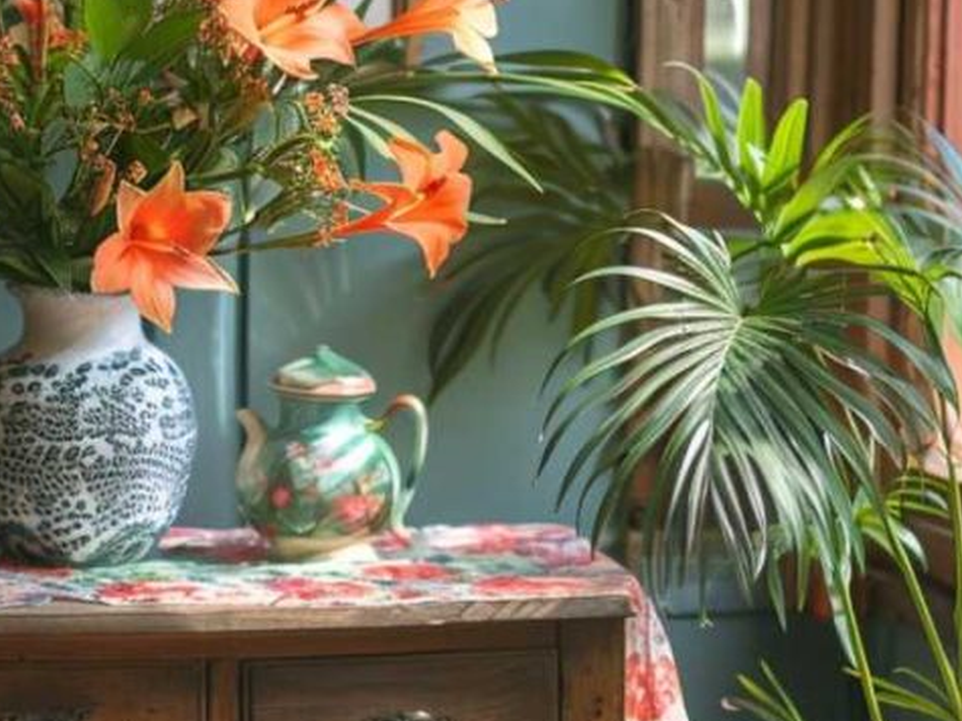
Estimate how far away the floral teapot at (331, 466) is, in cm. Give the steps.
Opposite edges: (323, 346), (323, 554)
Real span ≈ 21.9 cm
Apparent span = 554 − 346 = 208 px
Focal length ≈ 2890 px
Distance = focal length × real span ÷ apparent span = 2890 × 21.9 ÷ 208 = 304.3 cm
